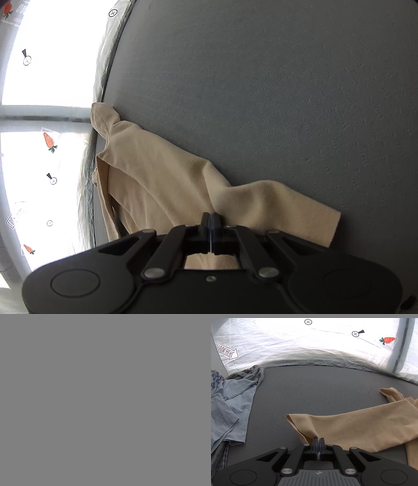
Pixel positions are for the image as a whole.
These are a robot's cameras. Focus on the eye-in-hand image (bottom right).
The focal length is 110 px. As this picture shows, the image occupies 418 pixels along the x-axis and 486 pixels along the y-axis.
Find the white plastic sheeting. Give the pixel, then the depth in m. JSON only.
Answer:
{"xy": [290, 339], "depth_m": 0.407}

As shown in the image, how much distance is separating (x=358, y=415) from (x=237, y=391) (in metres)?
0.359

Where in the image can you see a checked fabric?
(221, 463)

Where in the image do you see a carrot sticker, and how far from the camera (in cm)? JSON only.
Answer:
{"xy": [388, 340], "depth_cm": 31.2}

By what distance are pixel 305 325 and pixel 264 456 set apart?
0.456 m

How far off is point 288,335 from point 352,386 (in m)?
0.345

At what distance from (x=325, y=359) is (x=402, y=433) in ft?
1.299

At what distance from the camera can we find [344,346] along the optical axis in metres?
0.400

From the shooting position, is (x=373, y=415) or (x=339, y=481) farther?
(x=373, y=415)

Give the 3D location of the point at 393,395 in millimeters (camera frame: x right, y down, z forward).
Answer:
(237, -27, 260)

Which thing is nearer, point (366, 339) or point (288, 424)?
point (288, 424)

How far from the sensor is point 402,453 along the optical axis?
157mm

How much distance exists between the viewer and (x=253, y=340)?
380 millimetres

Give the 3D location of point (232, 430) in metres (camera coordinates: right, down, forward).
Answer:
(-0.200, 0.061, 0.194)

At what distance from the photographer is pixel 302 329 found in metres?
0.370

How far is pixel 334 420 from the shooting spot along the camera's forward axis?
0.186 m

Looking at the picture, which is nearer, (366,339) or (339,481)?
(339,481)

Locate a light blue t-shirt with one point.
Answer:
[222, 408]

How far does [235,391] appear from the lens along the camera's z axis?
11.20 inches

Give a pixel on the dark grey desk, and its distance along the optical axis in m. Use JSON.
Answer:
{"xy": [319, 385], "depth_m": 0.331}

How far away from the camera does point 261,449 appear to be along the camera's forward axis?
18.2 centimetres

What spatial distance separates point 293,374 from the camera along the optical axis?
1.266ft
